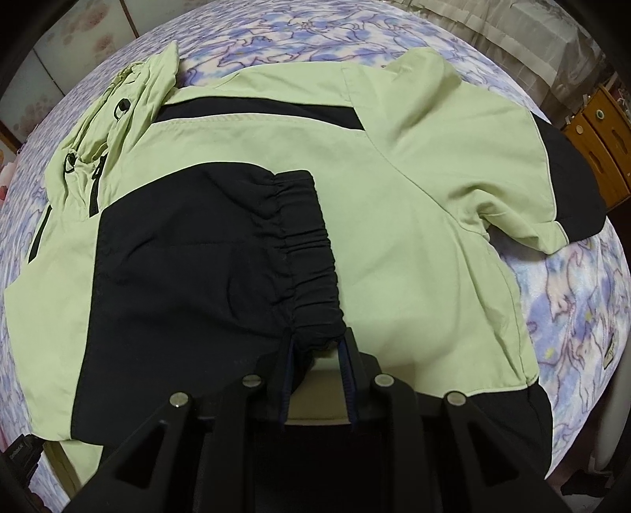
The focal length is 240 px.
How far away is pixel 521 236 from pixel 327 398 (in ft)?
0.533

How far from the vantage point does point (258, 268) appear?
13.2 cm

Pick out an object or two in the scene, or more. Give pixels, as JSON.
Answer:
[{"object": "hood", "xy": [130, 99]}]

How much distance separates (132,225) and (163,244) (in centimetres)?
3.8

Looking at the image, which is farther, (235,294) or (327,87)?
(327,87)

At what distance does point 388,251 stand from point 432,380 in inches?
3.12

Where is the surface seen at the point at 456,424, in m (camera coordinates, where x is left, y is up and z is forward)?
(-0.042, -0.046, 0.052)

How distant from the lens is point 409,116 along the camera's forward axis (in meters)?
0.144

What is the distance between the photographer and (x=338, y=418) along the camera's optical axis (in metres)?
0.115

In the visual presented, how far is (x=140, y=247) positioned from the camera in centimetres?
13.1

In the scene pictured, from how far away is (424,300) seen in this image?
12.4cm

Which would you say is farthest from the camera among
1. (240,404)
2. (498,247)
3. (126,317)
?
(498,247)

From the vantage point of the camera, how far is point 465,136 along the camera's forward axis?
150mm

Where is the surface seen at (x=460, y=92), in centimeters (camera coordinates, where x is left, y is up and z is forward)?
(-14.9, 18.7, 16.5)

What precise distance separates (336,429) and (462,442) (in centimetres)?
8.5

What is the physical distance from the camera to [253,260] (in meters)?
0.133

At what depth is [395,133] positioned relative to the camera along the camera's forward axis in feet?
0.474
